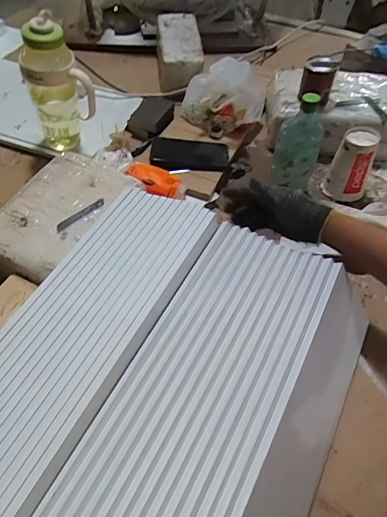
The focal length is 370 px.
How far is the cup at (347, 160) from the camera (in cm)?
73.7
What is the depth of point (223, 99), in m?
0.80
